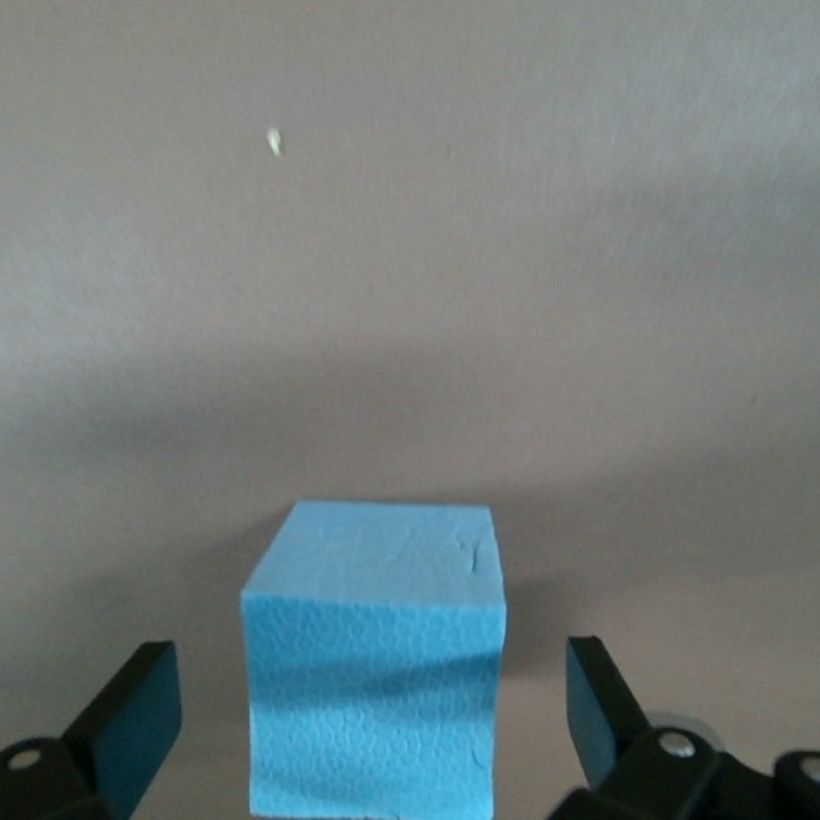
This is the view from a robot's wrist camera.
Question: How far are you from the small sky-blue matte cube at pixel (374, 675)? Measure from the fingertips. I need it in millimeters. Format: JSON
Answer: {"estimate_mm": 21}

